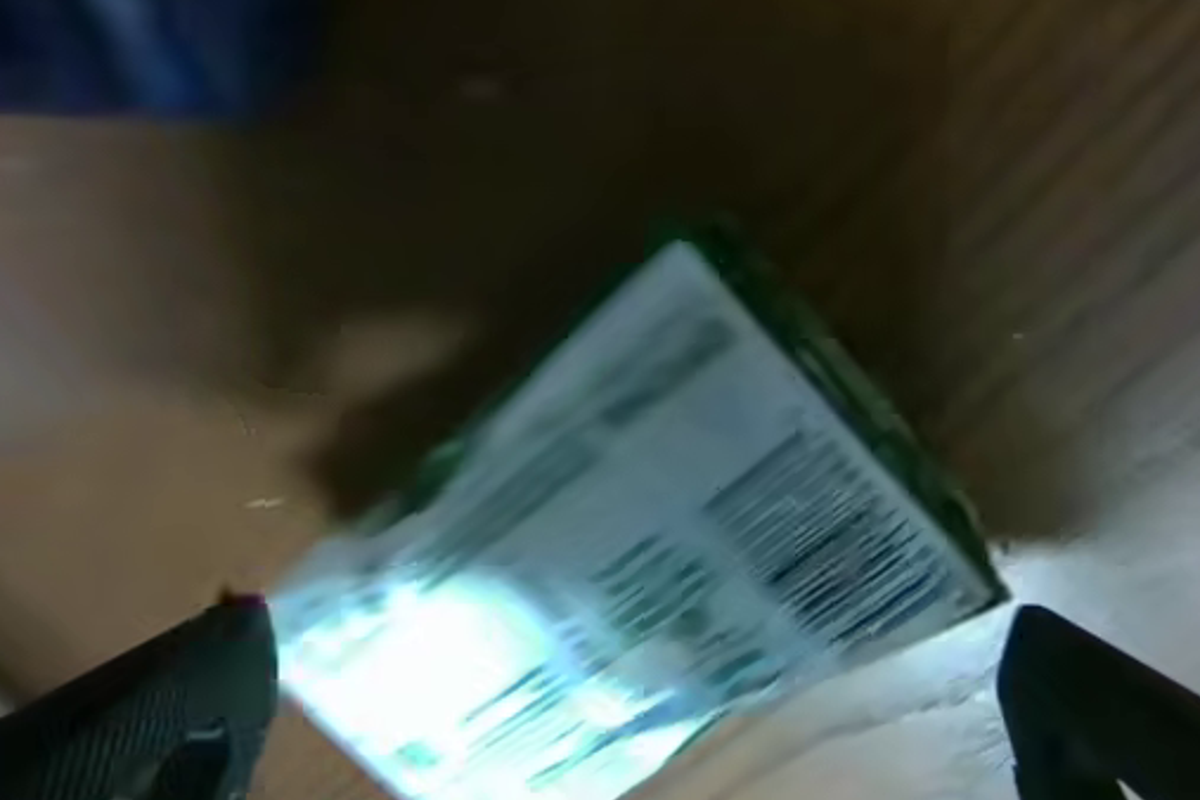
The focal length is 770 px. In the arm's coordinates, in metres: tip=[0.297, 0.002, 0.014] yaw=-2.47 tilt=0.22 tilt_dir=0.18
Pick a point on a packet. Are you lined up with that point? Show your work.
Packet: at (668, 528)
Going straight down, the gripper lands at: (635, 664)
Gap right in the image ≈ 0.004 m
Gap up in the image ≈ 0.021 m
Image right, in the arm's axes = (cos(yaw), sin(yaw)) = (cos(-2.47), sin(-2.47)) = (-0.783, -0.622)
Image up, in the arm's axes = (-sin(yaw), cos(yaw)) = (0.622, -0.783)
Move = gap right × image right + gap up × image up = 0.004 × (-0.783, -0.622) + 0.021 × (0.622, -0.783) = (0.010, -0.019) m
New position = tip + move = (0.297, 0.002) + (0.010, -0.019) = (0.307, -0.017) m
Length of the move = √(0.010² + (-0.019)²) = 0.021 m
Lined up (within 0.02 m)? 0.021 ≥ 0.02, so no
